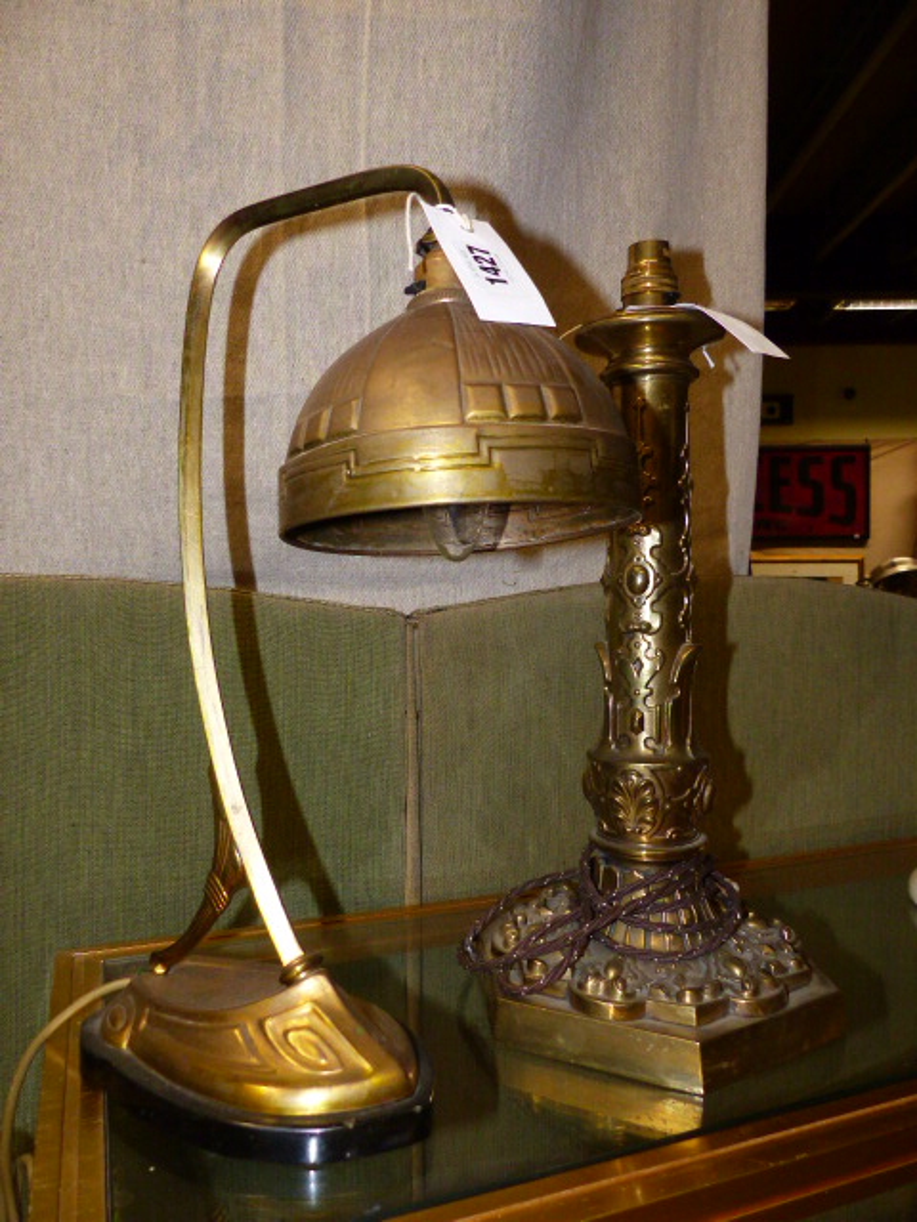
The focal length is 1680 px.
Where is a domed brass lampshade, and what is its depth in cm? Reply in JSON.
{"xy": [453, 438], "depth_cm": 66.2}
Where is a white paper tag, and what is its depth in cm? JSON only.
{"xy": [488, 270], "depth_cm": 71.4}
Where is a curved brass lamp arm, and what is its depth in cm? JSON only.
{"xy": [195, 493], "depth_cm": 74.6}
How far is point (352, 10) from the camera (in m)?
1.06
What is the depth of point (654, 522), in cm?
82.5
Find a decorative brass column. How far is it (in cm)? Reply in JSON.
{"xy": [652, 797], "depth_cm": 81.3}
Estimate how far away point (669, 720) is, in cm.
82.2
